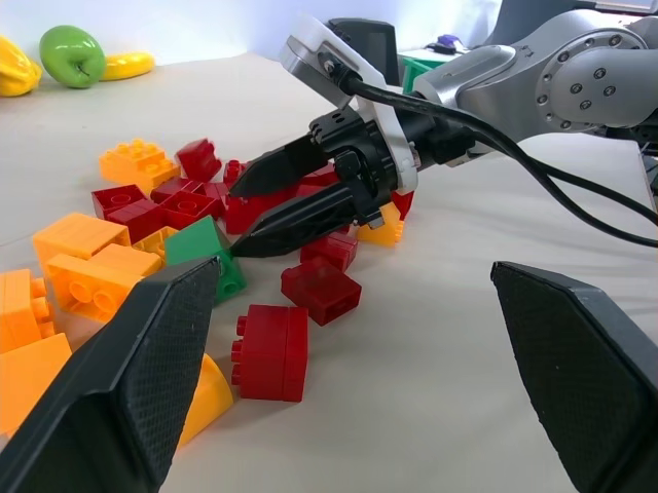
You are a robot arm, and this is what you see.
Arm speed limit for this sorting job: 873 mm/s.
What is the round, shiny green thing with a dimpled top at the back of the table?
A green apple, possibly a toy

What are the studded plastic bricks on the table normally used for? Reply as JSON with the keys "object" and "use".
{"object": "toy building bricks", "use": "snapping together to build things in play"}

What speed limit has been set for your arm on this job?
The arm speed limit for this job is 873 mm/s.

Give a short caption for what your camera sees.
Robot arm over toy bricks on a table

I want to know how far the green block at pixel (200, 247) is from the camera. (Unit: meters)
0.215

